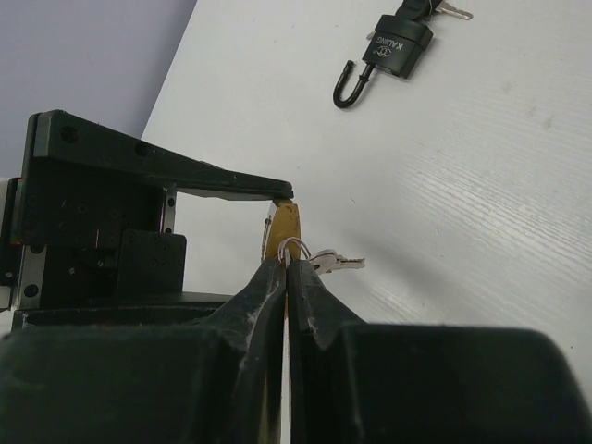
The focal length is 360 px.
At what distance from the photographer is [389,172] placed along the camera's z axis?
363 millimetres

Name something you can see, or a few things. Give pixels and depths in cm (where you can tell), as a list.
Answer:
- spare key [338, 262]
- black padlock [393, 51]: 35.2 cm
- white table [481, 185]: 30.7 cm

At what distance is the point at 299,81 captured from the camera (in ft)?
1.520

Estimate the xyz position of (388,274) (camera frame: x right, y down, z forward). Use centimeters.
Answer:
(9.0, 5.3, 34.8)

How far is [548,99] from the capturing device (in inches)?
11.21

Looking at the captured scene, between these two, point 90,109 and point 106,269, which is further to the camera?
point 90,109

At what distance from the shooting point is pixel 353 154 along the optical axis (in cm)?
39.4

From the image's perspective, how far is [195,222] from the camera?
0.561 m

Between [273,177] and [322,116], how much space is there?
0.321ft

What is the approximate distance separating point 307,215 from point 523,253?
0.717 feet

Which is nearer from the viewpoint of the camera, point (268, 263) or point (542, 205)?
point (268, 263)

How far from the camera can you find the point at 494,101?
0.310 metres

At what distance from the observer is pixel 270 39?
513 millimetres

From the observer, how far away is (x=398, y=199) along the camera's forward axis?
1.158ft

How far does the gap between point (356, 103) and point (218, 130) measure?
0.797 feet

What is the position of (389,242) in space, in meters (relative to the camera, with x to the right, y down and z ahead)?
(0.093, 0.023, 0.352)

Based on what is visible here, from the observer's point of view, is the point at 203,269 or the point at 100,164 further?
the point at 203,269

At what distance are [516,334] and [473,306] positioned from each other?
299 mm
